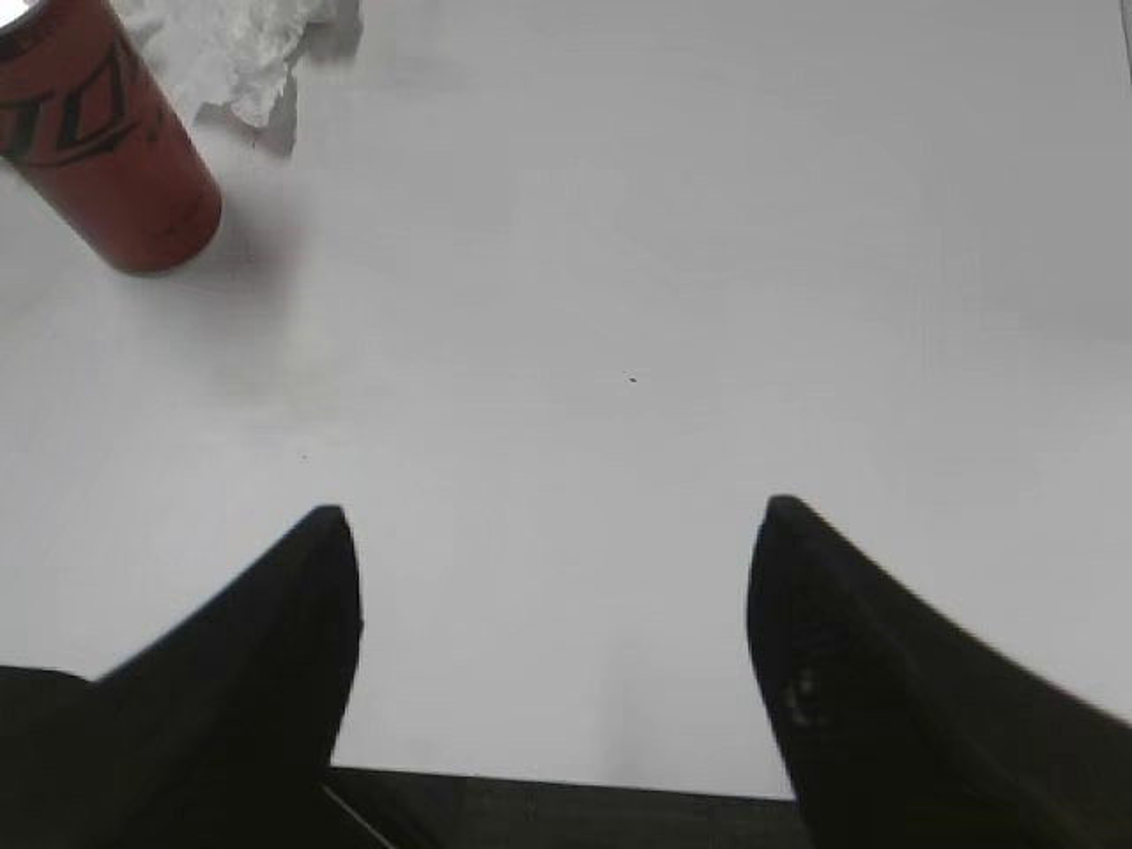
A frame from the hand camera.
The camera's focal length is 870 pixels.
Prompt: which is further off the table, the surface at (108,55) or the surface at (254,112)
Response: surface at (108,55)

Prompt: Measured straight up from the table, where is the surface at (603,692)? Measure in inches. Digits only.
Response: 0.0

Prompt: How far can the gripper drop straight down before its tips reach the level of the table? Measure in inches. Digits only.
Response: 8.4

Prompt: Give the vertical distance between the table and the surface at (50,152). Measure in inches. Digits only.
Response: 3.5

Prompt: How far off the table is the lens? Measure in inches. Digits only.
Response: 13.2

